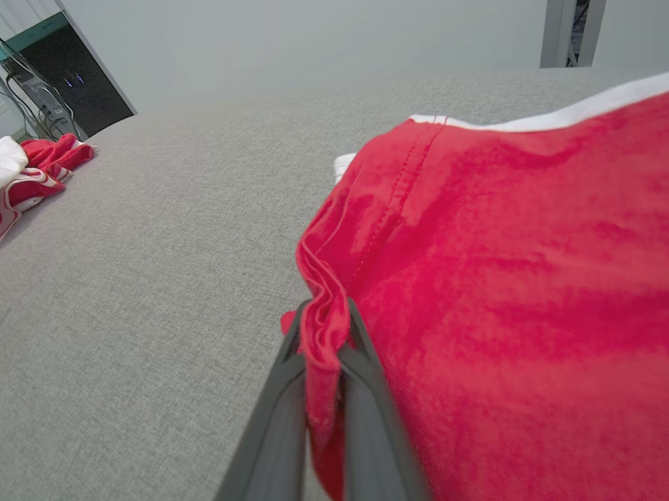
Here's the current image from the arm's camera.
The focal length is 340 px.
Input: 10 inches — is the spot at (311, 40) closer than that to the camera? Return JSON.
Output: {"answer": false}
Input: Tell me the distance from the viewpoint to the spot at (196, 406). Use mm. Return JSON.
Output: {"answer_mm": 146}
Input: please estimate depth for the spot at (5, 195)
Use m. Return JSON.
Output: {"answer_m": 0.305}
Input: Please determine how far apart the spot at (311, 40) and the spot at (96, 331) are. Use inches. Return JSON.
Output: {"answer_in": 22.0}
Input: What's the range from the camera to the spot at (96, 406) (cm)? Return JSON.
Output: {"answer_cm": 16.2}
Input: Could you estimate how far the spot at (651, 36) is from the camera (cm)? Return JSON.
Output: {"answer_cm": 39.9}
